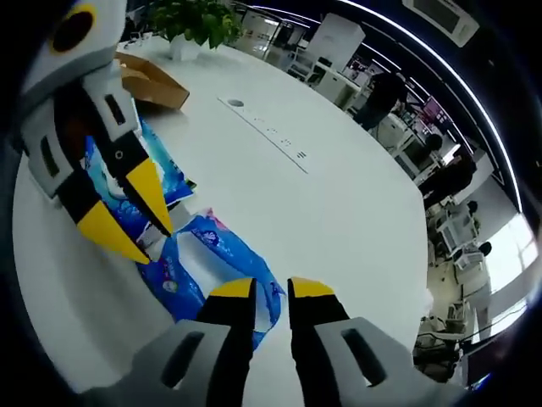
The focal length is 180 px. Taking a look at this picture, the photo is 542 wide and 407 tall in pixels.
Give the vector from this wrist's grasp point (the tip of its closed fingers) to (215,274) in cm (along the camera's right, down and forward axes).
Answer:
(-5.5, 0.2, -0.3)

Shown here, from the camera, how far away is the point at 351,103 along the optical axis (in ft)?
7.86

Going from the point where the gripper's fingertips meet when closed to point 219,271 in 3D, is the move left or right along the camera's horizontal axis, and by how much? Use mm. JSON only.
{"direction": "left", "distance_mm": 52}

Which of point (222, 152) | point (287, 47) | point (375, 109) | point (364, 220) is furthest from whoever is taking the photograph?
point (287, 47)

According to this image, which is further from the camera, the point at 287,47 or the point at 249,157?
the point at 287,47

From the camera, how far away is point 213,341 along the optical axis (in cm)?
4.7

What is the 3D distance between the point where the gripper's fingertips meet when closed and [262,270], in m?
0.03

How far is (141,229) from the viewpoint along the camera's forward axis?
0.14 metres

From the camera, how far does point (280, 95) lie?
536mm

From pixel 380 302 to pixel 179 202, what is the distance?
0.35 m

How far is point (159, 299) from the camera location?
13.1 cm

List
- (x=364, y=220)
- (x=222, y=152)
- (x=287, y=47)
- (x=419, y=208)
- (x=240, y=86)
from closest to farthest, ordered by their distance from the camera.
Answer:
(x=222, y=152) → (x=364, y=220) → (x=240, y=86) → (x=419, y=208) → (x=287, y=47)

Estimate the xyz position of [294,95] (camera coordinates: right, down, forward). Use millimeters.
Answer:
(85, -398, 590)

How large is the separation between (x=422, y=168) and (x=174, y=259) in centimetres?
235.1

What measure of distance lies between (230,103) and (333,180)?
30.5 cm

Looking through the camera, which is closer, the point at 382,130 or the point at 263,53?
the point at 382,130

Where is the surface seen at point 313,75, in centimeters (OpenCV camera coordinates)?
(73.3, -218.8, 249.4)

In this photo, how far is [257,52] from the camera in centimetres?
377.1

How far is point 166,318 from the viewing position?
0.415 feet

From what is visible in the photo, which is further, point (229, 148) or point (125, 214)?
point (229, 148)

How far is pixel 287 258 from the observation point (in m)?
0.22

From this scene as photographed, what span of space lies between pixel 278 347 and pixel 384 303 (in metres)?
0.21

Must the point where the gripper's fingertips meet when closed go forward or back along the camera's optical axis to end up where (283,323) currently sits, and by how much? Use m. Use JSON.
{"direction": "forward", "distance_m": 0.041}

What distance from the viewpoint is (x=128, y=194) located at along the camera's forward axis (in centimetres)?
8.1

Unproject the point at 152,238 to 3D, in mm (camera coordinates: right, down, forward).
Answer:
(-113, 36, 138)

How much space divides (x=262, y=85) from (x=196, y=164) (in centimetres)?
47.0

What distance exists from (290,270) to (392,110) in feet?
9.12
